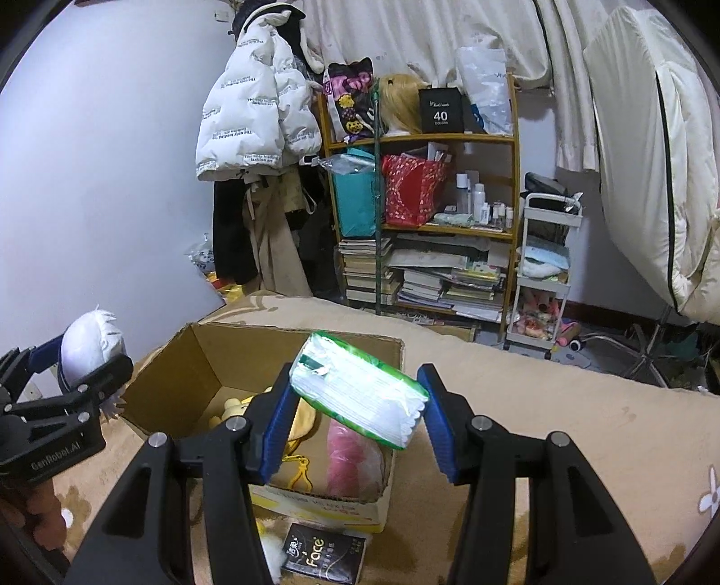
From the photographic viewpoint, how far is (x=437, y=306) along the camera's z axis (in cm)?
104.9

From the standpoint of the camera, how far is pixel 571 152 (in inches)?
25.15

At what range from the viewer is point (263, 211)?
103.0 cm

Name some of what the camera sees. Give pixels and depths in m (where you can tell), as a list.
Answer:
- green-and-white tissue pack (358,389): 0.096 m
- black box (441,115): 0.731 m
- yellow plush (234,410)
- patterned rug (563,405): 0.258 m
- white puffer jacket (252,122): 0.695 m
- black packet (326,554)

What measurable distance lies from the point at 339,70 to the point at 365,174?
1.350ft

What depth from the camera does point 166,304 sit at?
3.477 feet

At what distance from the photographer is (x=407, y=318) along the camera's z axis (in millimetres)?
1148

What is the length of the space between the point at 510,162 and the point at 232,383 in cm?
114.4

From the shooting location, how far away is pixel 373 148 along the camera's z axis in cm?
89.2

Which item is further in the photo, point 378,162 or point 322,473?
point 378,162

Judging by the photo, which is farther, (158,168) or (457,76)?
(158,168)

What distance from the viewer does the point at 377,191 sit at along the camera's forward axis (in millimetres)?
910

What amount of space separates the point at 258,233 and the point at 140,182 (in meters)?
0.609

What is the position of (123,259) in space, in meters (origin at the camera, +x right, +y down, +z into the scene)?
(-0.988, -0.167, 0.848)

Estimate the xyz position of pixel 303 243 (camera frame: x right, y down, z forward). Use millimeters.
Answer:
(-240, -244, 1178)

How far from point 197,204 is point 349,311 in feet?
3.363

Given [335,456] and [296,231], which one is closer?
[335,456]

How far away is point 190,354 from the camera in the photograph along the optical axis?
280 millimetres
